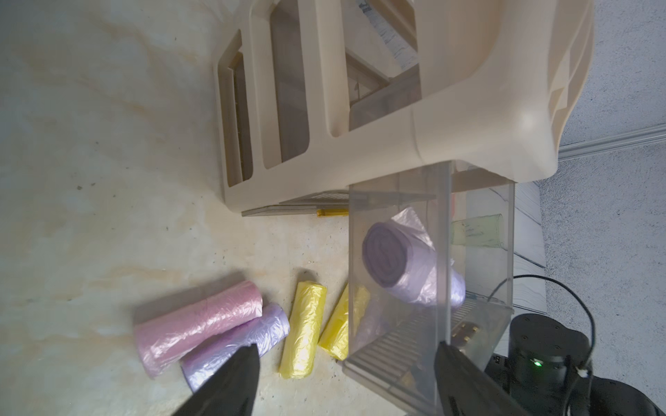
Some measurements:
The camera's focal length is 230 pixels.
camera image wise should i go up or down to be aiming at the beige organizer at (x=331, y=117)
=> Up.
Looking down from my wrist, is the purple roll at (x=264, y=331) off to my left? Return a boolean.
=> True
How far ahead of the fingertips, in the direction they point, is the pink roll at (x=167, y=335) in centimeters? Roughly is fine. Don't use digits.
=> Six centimetres.
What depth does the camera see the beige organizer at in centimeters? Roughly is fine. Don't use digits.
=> Thirteen centimetres.
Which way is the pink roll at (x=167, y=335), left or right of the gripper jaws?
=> Left.
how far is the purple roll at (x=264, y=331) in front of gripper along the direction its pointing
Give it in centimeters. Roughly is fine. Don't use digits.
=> Ten centimetres.
